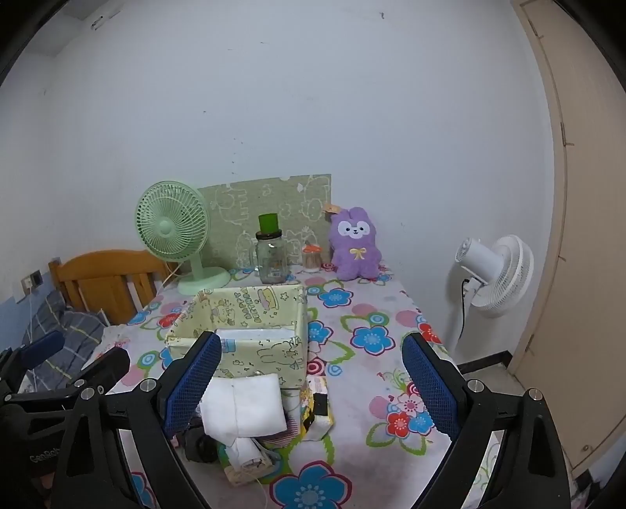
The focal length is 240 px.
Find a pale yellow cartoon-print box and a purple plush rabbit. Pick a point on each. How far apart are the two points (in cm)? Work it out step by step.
Pale yellow cartoon-print box: at (270, 352), depth ≈ 28.5 cm
Purple plush rabbit: at (354, 245), depth ≈ 64.2 cm
Difference in the image plane ≈ 23.7 cm
Depth difference = 64.2 − 28.5 = 35.7 cm
Total distance = √(difference in the image plane² + depth difference²) = √(23.7² + 35.7²) = 42.9 cm
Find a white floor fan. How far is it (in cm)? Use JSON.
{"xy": [497, 270], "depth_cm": 59.0}
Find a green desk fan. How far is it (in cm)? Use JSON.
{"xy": [174, 235], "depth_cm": 51.9}
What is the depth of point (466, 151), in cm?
64.9
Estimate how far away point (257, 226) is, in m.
0.749
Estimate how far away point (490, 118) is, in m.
0.589
